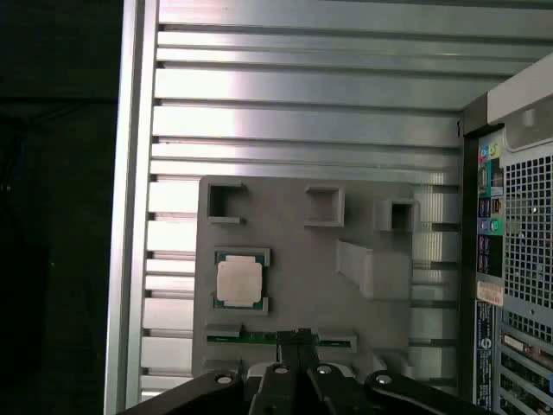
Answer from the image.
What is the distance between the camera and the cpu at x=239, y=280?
13.1 in
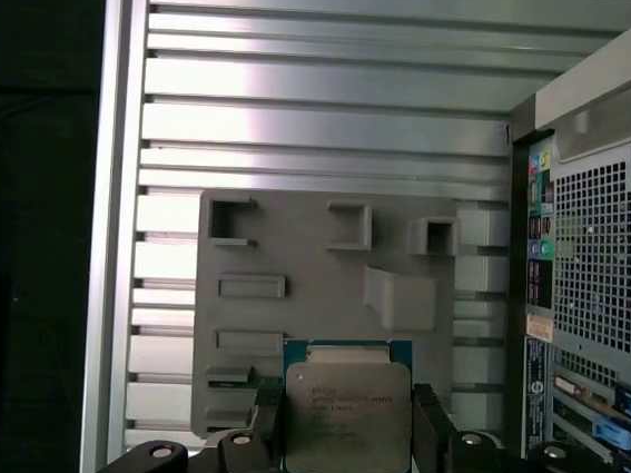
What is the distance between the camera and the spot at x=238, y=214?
14.8 in
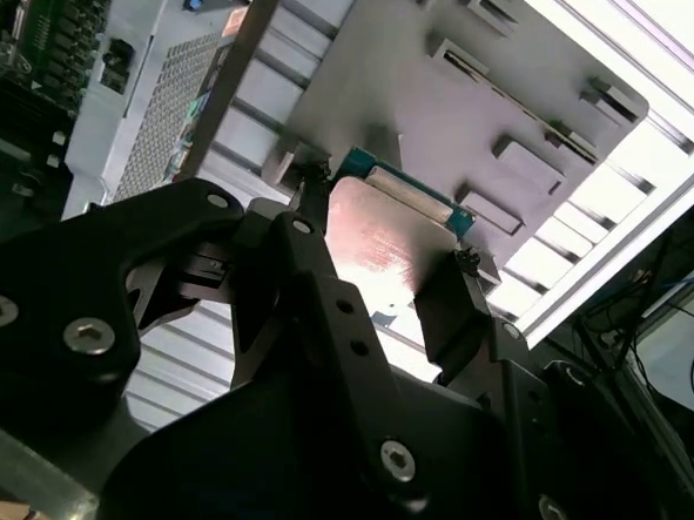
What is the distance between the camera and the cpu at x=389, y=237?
5.7 in
